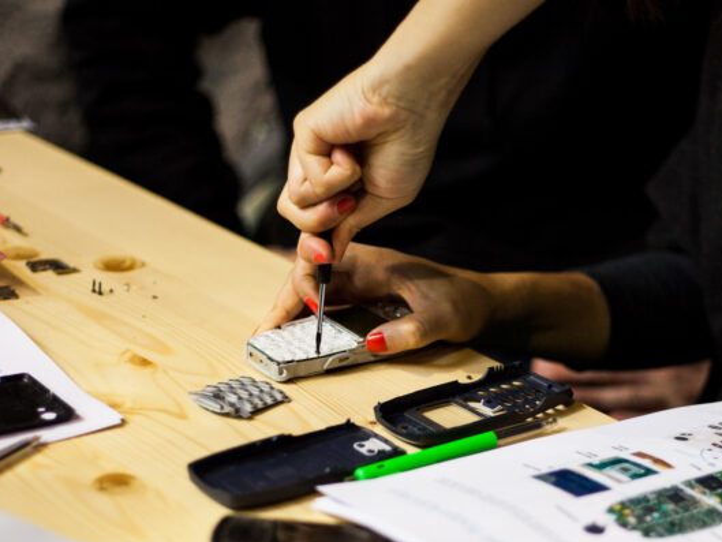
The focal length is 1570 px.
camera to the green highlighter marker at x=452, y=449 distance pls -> about 73.0 centimeters
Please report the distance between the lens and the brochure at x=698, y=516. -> about 66.8 centimeters
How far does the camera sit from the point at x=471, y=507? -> about 66.8 centimeters
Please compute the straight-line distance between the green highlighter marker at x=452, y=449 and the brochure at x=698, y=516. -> about 12.3 centimeters
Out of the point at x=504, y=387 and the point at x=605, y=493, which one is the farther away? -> the point at x=504, y=387
